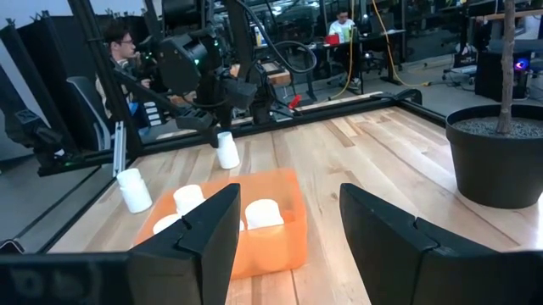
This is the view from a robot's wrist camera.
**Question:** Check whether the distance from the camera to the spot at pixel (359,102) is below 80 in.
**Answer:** Yes

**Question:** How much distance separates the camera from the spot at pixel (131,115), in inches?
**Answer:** 28.7 in

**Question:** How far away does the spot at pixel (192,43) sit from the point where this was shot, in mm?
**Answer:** 411 mm

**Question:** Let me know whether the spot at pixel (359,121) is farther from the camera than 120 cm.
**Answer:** No

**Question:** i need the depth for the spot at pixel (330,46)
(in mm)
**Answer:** 3488 mm

